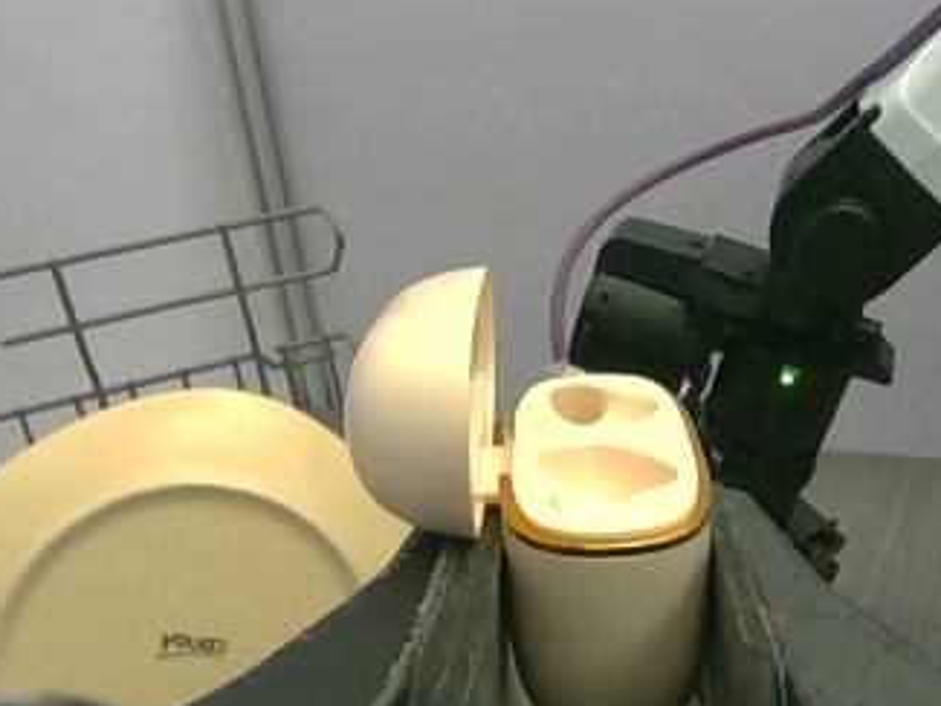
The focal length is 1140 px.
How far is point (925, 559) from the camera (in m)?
0.690
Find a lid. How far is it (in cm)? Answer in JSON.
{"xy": [421, 400], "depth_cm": 11.4}
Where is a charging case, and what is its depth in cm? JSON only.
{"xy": [603, 568], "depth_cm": 11.3}
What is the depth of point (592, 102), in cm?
86.3
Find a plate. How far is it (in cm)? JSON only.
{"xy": [140, 554], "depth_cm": 41.7}
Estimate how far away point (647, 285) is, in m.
0.477
